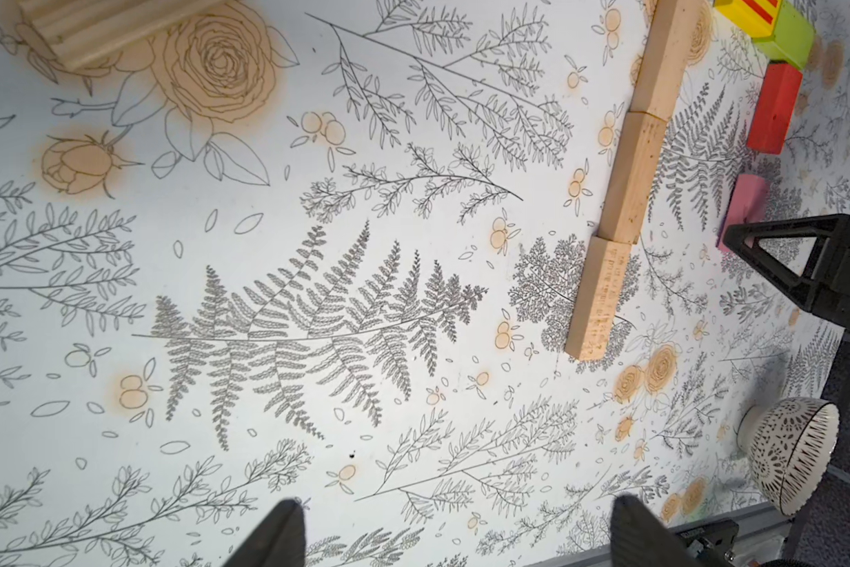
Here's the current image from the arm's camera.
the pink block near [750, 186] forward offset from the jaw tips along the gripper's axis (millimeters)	291
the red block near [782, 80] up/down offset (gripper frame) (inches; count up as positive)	1.5
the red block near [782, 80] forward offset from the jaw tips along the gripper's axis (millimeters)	309
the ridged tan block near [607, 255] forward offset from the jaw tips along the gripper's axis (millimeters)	196
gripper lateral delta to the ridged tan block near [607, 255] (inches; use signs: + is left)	-3.8
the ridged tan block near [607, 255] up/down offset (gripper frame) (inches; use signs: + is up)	-1.7
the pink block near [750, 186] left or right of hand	right
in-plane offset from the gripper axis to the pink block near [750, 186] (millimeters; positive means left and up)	(-239, -34)
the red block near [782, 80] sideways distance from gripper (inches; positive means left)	-9.9
